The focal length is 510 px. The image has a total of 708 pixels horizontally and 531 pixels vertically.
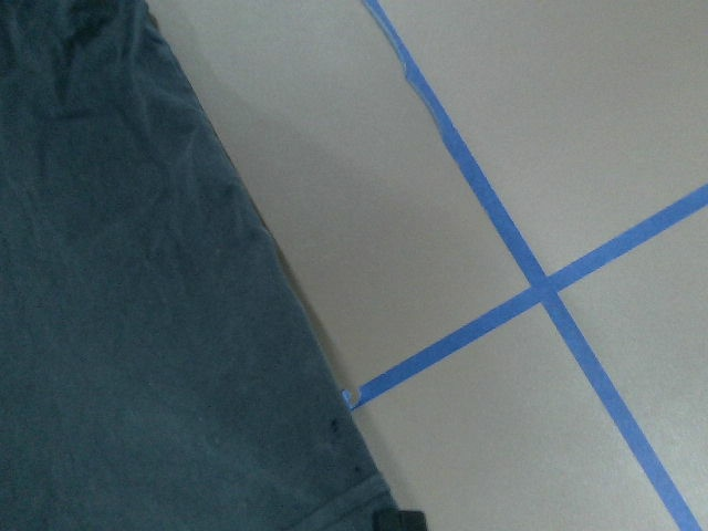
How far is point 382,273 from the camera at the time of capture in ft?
0.954

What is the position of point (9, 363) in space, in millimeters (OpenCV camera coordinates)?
(-199, 57, 293)

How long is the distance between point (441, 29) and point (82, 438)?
30.5 centimetres

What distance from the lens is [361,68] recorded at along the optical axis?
0.291 meters

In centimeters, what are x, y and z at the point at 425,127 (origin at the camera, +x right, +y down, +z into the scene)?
(3.9, -7.7, 28.8)

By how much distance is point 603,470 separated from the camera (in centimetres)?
27.8

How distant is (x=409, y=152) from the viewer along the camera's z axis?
28.9 cm

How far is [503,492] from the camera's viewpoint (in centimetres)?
28.4

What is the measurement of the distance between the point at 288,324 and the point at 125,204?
0.387 ft

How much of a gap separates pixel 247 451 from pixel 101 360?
99 millimetres

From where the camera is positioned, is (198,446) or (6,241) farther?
(6,241)

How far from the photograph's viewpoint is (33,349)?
293mm

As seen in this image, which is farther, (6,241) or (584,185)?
(6,241)

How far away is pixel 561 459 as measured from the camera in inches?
11.02

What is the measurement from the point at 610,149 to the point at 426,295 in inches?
4.99

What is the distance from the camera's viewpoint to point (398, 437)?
0.290 m

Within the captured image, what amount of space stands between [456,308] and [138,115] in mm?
212

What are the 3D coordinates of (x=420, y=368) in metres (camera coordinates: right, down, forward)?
(0.037, 0.059, 0.288)

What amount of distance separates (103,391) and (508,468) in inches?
9.05

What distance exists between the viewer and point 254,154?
0.298 m

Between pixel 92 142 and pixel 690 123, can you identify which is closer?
pixel 690 123
